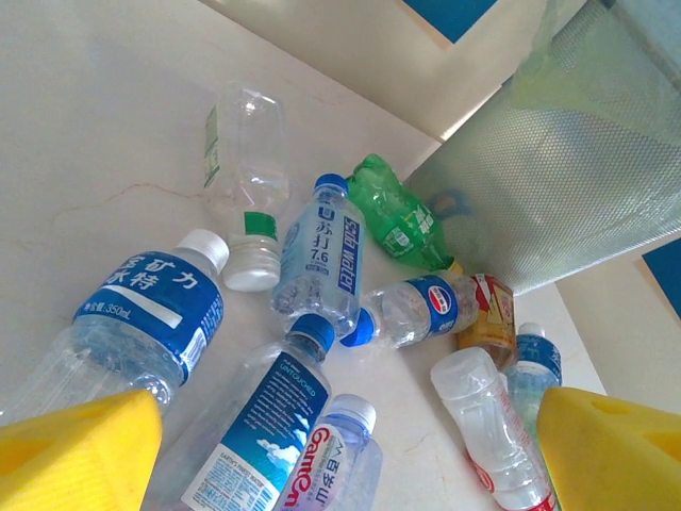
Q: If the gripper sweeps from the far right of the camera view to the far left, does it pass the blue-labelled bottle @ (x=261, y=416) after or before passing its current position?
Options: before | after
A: after
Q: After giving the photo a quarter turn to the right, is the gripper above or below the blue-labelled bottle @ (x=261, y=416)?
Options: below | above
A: below
